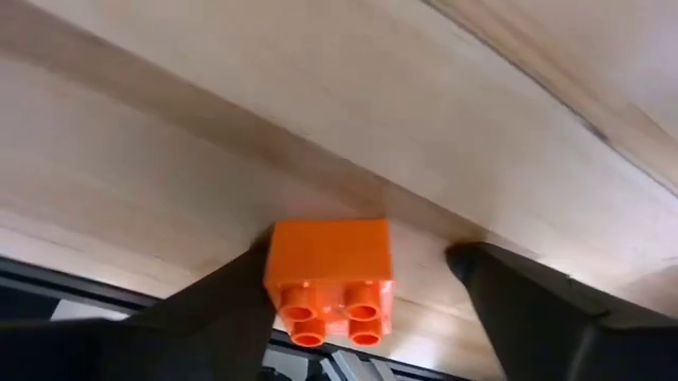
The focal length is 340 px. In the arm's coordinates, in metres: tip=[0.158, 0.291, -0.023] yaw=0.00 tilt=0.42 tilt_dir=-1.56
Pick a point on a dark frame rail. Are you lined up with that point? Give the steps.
Dark frame rail: pixel (95, 280)
Going straight down, the gripper lands at: (378, 248)
Error right in the picture ≈ -0.087 m
Error up in the picture ≈ -0.004 m
Picture right, in the arm's axes = (cos(yaw), sin(yaw)) = (cos(0.00), sin(0.00)) = (1.000, 0.000)
Picture up, in the arm's axes = (-sin(yaw), cos(yaw)) = (0.000, 1.000)
Move = error right · picture right + error up · picture up = -0.087 · (1.000, 0.000) + (-0.004) · (0.000, 1.000) = (-0.087, -0.004) m
New position = tip + move = (0.158, 0.291) + (-0.087, -0.004) = (0.071, 0.287) m
Distance to move = √((-0.087)² + (-0.004)²) = 0.087 m
Lined up (within 0.02 m)? 0.087 ≥ 0.02, so no
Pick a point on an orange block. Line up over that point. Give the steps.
Orange block: pixel (329, 277)
Going straight down, the gripper lands at: (378, 248)
Error right in the picture ≈ -0.014 m
Error up in the picture ≈ 0.023 m (measured parallel to the ground, though from here the point appears below the landing spot)
Picture right, in the arm's axes = (cos(yaw), sin(yaw)) = (cos(0.00), sin(0.00)) = (1.000, 0.000)
Picture up, in the arm's axes = (-sin(yaw), cos(yaw)) = (0.000, 1.000)
Move = error right · picture right + error up · picture up = -0.014 · (1.000, 0.000) + 0.023 · (0.000, 1.000) = (-0.014, 0.023) m
New position = tip + move = (0.158, 0.291) + (-0.014, 0.023) = (0.144, 0.314) m
Distance to move = √((-0.014)² + 0.023²) = 0.027 m
Lined up already (within 0.02 m)? 0.027 ≥ 0.02, so no
